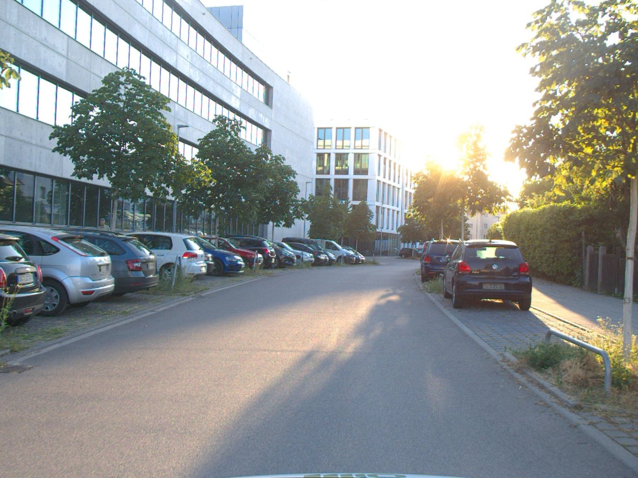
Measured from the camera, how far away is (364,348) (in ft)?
28.9

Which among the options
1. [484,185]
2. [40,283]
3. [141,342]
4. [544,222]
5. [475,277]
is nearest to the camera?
[141,342]

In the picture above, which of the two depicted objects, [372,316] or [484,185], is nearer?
[372,316]

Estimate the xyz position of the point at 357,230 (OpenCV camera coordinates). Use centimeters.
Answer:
(365, -76, 6123)

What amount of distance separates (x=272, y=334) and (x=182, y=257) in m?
8.81

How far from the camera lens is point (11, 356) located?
785cm

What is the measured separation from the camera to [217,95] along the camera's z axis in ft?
138

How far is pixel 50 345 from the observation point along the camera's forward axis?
28.8 ft

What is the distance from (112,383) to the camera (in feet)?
21.5

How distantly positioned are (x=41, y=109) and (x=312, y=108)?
142 ft

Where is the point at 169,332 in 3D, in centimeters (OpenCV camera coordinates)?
(-231, 138, 996)

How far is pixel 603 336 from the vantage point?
7.28m

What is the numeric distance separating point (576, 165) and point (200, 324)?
649cm

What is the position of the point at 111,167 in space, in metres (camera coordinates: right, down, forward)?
(-5.27, -1.74, 16.32)

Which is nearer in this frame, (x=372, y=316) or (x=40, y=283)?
(x=40, y=283)

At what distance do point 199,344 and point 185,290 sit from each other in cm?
774

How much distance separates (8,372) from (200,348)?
244 centimetres

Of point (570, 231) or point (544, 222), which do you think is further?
point (544, 222)

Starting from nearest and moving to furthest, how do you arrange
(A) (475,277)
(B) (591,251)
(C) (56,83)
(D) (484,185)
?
(A) (475,277) → (D) (484,185) → (B) (591,251) → (C) (56,83)

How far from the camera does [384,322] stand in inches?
448

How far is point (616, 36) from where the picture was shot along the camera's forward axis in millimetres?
5607

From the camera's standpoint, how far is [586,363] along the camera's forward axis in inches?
275

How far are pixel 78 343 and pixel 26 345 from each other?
2.16 ft
